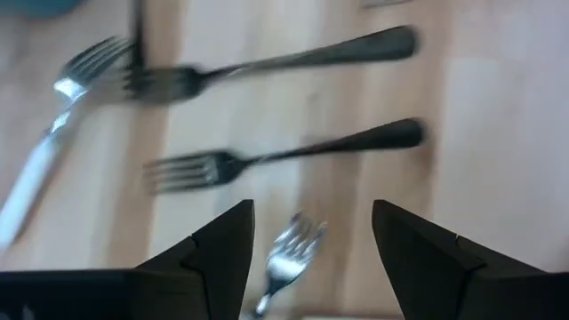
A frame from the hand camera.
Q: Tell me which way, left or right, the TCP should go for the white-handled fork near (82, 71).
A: Left
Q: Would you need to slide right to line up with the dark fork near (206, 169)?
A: Nope
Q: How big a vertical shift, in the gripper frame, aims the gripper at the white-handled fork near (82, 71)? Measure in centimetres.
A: Up 4.8 cm
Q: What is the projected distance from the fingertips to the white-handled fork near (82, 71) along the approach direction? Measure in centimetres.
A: 10.9 cm
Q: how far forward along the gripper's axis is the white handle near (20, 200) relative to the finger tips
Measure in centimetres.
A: 8.2 cm
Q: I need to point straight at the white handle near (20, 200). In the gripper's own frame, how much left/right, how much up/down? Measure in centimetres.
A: Left 19.8 cm, down 3.8 cm
